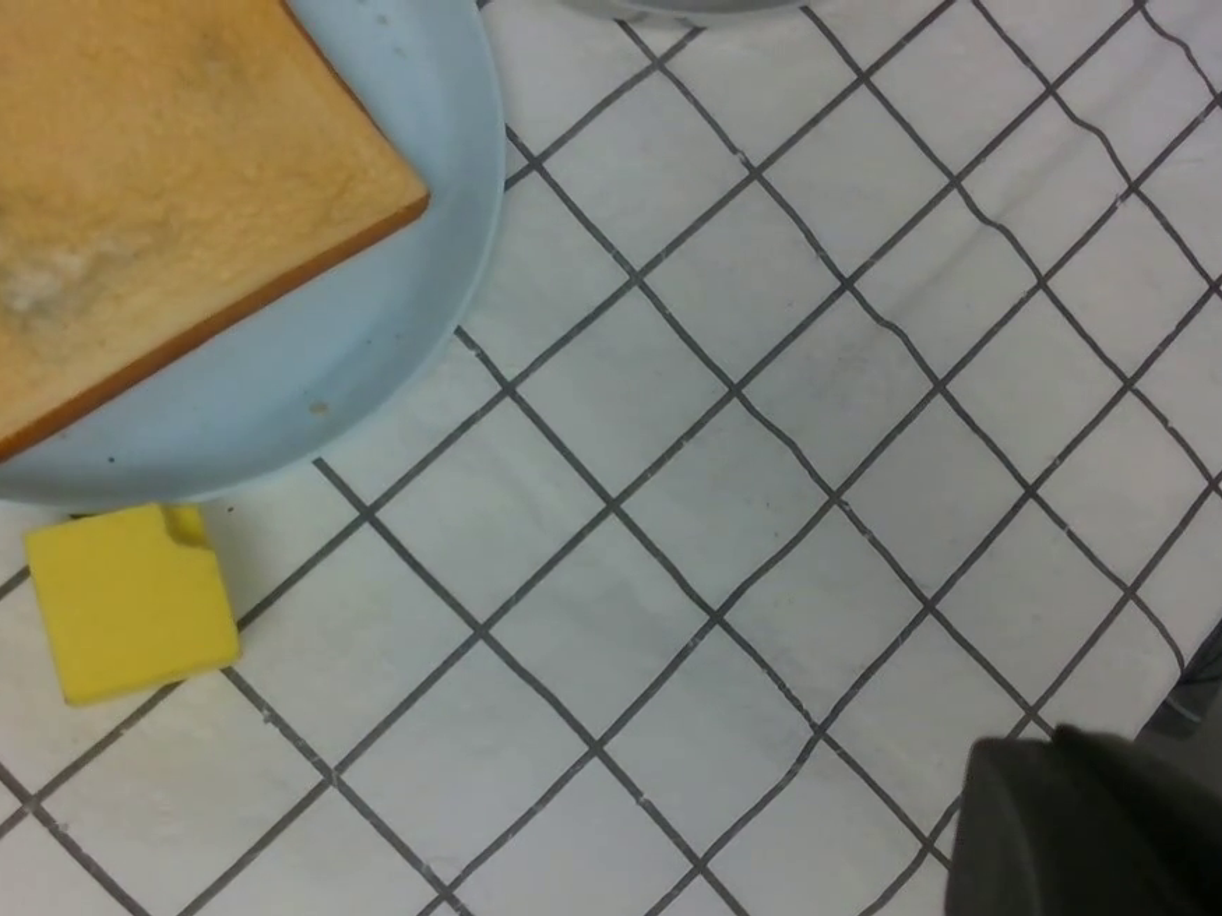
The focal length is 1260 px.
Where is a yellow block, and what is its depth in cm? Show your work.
Pixel: (124, 570)
Edge pixels: (109, 514), (157, 686)
Span in pixels = √((157 − 109)² + (686 − 514)²) = 179 px
Physical span ≈ 3.6 cm
Depth = focal length × physical span / span in pixels = 1260 × 3.6 / 179 = 25.3 cm
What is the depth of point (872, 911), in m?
0.323
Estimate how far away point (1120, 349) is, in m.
0.376
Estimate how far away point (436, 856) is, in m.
0.296
